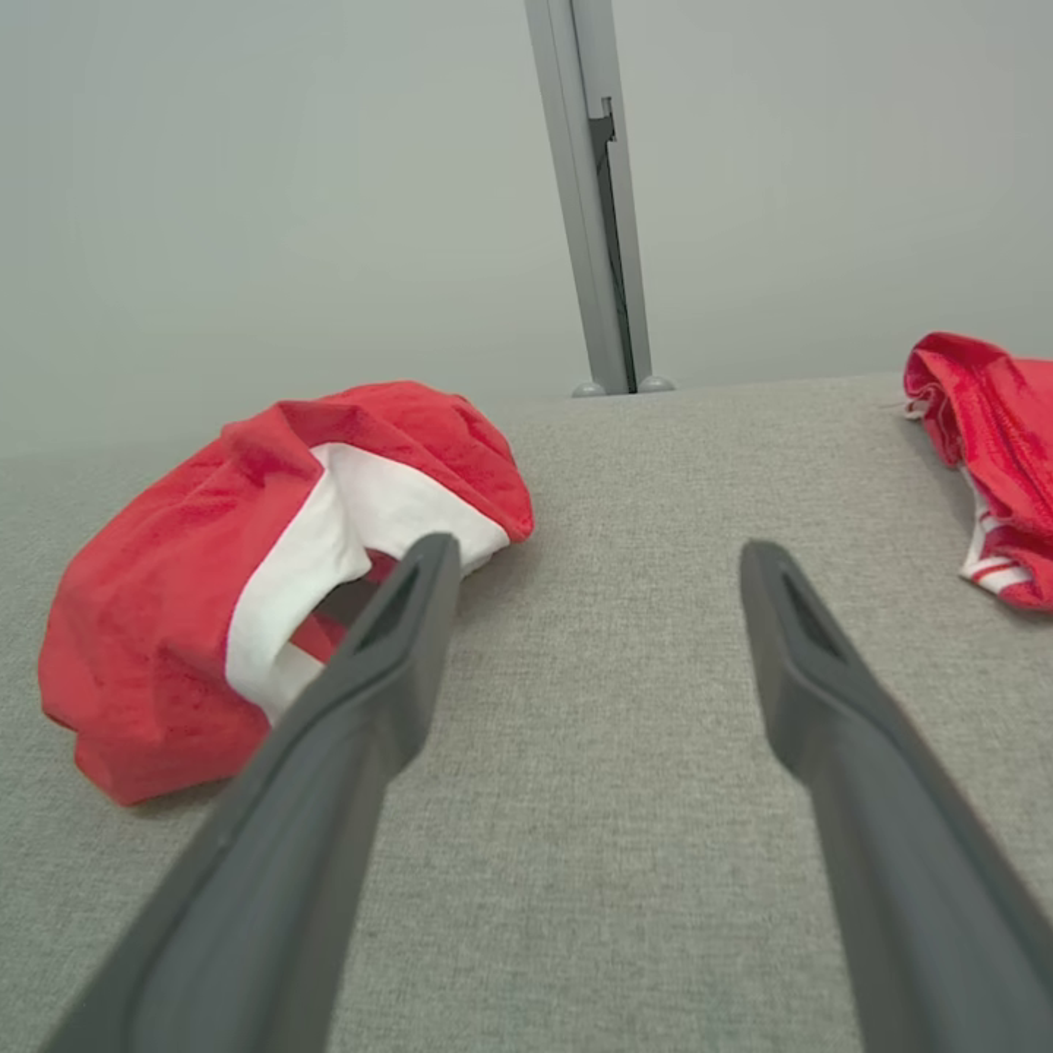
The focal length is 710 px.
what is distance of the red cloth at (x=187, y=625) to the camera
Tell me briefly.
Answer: Looking through the camera, the red cloth at (x=187, y=625) is about 0.20 m away.
